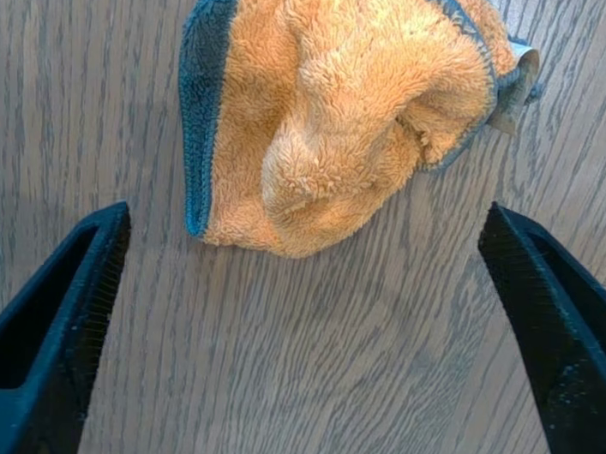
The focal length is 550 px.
Looking at this photo, what's the depth of the cloth at (333, 98)?
A. 4.4cm B. 8.7cm C. 2.3cm D. 17.1cm
Answer:
D
How far does the spot at (507, 111) lie from the point of view of this shot?
A. 66.0cm B. 22.8cm C. 38.8cm
Answer:
B
farther from camera: the spot at (174, 414) than the spot at (449, 271)?
A. No B. Yes
Answer:
B
Say whether the spot at (177, 326) is located less than 17cm from the camera that shot this.
A. Yes B. No
Answer:
B
Tell me: the spot at (175, 192) or the spot at (399, 373), which is nearer the camera?
A. the spot at (399, 373) B. the spot at (175, 192)
Answer:
B
